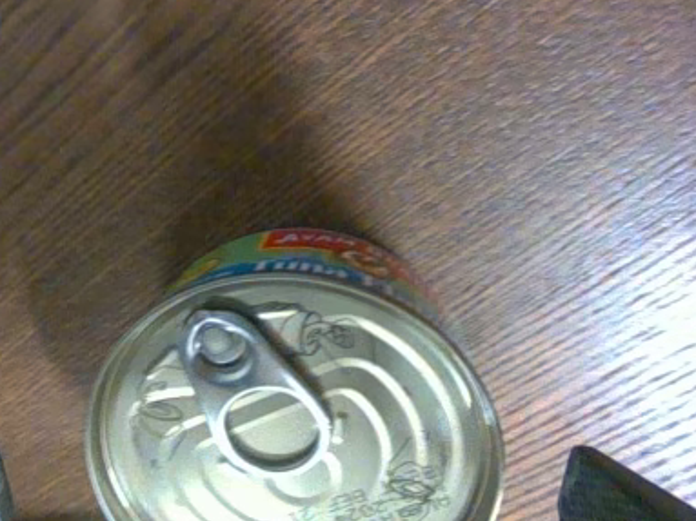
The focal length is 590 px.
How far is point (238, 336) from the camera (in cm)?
9.8
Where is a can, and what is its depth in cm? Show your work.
Location: (295, 434)
Endpoints: (89, 408), (493, 408)
Apparent size = 493 - 89 = 404 px
Actual size ~ 7.0 cm
Depth = focal length * actual size / apparent size = 590 * 7.0 / 404 = 10.2 cm
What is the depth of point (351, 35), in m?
0.11
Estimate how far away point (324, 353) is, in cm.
9.8
